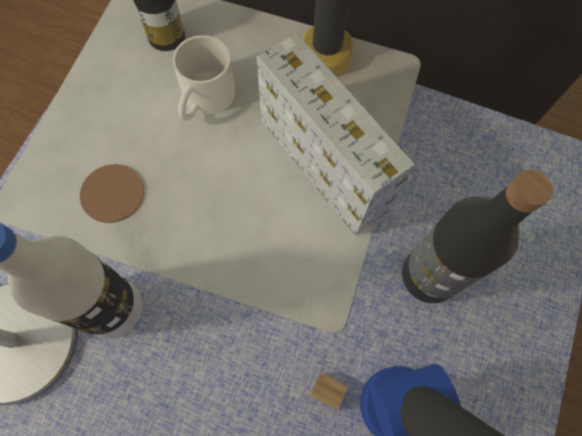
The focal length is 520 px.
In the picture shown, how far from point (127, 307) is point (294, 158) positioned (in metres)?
0.296

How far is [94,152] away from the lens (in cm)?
73.4

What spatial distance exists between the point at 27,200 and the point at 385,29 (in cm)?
81.1

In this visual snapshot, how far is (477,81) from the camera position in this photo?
3.820 feet

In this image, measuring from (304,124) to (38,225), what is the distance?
385 millimetres

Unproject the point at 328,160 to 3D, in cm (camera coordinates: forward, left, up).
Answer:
(61.4, -4.5, 6.9)

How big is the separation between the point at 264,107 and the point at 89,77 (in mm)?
282

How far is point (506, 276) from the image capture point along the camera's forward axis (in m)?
0.685

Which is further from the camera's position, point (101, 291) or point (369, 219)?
point (369, 219)

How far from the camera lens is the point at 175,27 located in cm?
75.9

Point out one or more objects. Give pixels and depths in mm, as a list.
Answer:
- box (330, 134): 579 mm
- coaster (112, 193): 709 mm
- bottle (473, 239): 476 mm

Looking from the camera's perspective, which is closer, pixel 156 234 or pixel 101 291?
pixel 101 291

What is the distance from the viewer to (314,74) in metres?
0.605

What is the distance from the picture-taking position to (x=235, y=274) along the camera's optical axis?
679 mm

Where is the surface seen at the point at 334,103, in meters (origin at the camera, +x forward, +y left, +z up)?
(0.592, -0.051, 0.132)

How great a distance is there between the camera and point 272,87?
24.79 inches

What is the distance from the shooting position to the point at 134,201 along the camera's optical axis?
0.706 m
